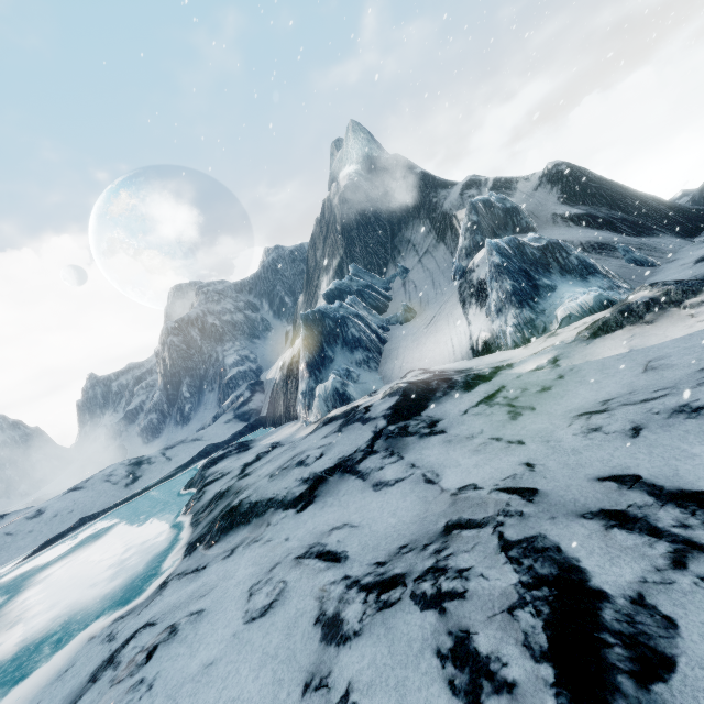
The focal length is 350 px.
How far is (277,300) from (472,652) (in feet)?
244

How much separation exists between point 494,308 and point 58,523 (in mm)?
36617

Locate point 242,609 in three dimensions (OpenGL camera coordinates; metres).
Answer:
(-1.89, -4.44, -6.06)

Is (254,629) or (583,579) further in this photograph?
(254,629)

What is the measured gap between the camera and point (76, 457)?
78125 mm

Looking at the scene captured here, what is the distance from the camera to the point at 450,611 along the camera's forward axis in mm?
3822

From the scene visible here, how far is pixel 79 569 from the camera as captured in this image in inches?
633

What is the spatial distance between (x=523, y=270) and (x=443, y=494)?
56.1ft

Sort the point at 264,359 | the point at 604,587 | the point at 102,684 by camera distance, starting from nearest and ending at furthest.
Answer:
the point at 604,587 < the point at 102,684 < the point at 264,359

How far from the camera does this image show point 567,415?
8086 mm

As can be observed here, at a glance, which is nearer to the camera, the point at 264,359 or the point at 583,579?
the point at 583,579

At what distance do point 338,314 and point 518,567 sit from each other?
25.3m

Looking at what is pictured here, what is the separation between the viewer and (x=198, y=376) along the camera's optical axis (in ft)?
208

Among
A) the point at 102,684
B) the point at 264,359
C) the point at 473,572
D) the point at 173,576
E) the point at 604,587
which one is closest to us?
the point at 604,587

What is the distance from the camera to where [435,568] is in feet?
15.2

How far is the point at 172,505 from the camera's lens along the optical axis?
20281 mm

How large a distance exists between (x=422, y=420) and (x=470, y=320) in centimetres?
1232

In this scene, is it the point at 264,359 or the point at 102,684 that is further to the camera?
the point at 264,359

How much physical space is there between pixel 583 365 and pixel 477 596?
902cm

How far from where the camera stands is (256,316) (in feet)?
234

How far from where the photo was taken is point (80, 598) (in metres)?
12.3

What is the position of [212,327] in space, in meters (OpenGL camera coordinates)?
(-26.73, 4.75, -67.62)

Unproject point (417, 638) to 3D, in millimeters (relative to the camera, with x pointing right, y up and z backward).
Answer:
(702, -3075, -3777)
